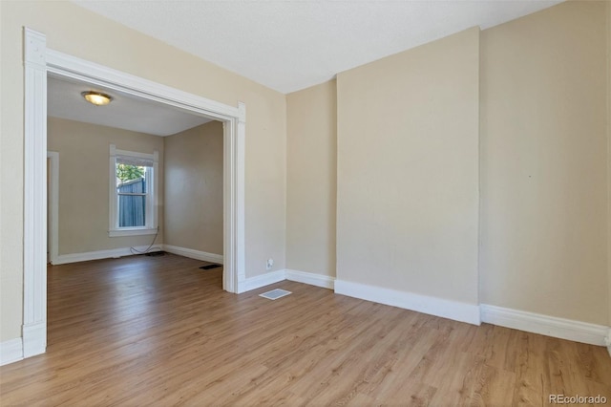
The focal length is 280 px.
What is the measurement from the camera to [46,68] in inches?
84.0

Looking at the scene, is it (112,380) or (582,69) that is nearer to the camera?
(112,380)

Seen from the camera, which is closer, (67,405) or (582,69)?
(67,405)

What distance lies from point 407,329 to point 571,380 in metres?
1.08

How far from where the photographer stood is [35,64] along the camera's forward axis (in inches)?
81.2

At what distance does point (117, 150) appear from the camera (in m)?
6.13

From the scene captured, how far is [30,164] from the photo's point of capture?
2049 mm

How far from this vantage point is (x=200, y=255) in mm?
5855

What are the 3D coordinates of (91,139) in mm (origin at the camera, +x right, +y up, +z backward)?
(-4389, 1320, -5805)

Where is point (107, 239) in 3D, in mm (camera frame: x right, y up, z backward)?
(-4218, -762, -6035)

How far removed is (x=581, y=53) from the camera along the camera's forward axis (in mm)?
2305

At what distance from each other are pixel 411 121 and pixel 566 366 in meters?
2.35

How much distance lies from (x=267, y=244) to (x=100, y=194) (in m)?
4.30

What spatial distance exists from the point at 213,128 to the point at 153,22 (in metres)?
3.18

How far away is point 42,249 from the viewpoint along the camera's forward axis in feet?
6.95

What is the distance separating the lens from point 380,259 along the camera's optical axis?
325 cm

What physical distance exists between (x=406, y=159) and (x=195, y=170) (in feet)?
15.0

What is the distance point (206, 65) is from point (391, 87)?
2118mm

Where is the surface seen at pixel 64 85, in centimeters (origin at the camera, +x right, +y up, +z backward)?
(-328, 160, -385)

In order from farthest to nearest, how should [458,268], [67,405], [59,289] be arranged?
1. [59,289]
2. [458,268]
3. [67,405]

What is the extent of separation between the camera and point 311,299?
338cm

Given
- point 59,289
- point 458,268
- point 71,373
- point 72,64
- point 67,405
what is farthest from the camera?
point 59,289

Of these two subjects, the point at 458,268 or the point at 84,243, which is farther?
the point at 84,243
